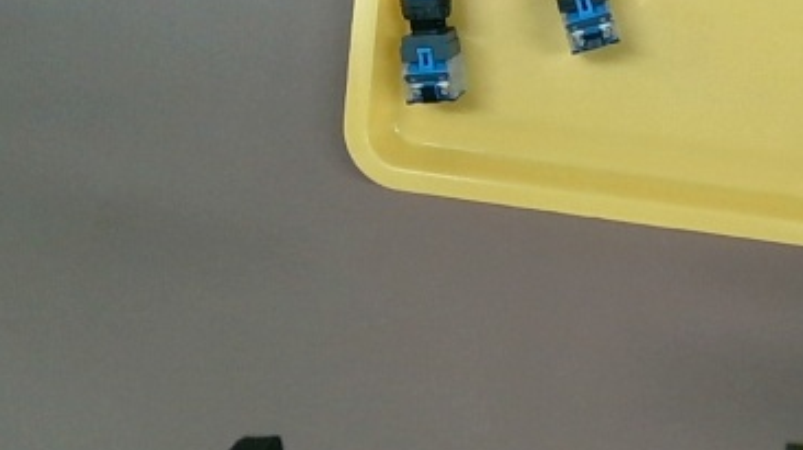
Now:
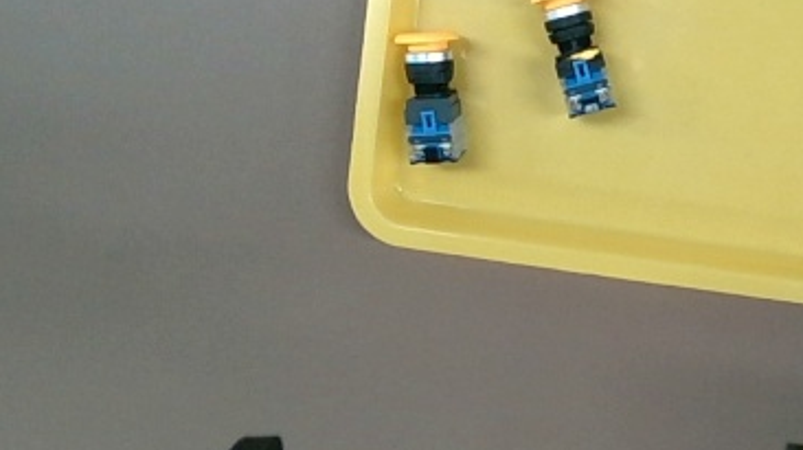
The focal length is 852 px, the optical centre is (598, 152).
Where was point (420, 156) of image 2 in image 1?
[417, 96]
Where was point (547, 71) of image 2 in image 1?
[548, 6]
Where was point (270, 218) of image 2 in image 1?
[266, 161]
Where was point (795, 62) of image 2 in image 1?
out of view
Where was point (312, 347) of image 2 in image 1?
[311, 294]
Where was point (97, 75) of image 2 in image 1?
[85, 15]
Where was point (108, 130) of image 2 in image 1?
[98, 72]
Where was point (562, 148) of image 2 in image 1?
[565, 86]
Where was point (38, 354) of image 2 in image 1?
[35, 301]
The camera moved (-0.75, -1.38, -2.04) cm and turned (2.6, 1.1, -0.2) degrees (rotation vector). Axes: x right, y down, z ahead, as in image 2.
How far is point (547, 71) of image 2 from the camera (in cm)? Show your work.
Match in image 1: (548, 6)
Lens distortion: small
Corrected for the turn = (548, 6) rotated by (-2.6, -1.1, 0.2) degrees = (532, 45)
Parallax in y = 45 - 71 = -26 px
Pixels from centre = 45 - 152 = -107 px
Depth = (focal length · move down - pixels from centre · move ahead) / parallax = (852 · (-1.38) - (-107) · (-2.04)) / (-26) = (-1175.76 - 218.28) / (-26) = -1394.04 / (-26) = 53.6 cm
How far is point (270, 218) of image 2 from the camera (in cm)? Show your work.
Match in image 1: (266, 161)
Lens distortion: small
Corrected for the turn = (266, 161) rotated by (-2.6, -1.1, 0.2) degrees = (246, 199)
Parallax in x = 246 - 270 = -24 px
Pixels from centre = 246 - 598 = -352 px
Depth = (focal length · move right - pixels from centre · move ahead) / parallax = (852 · (-0.75) - (-352) · (-2.04)) / (-24) = (-639 - 718.08) / (-24) = -1357.08 / (-24) = 56.5 cm
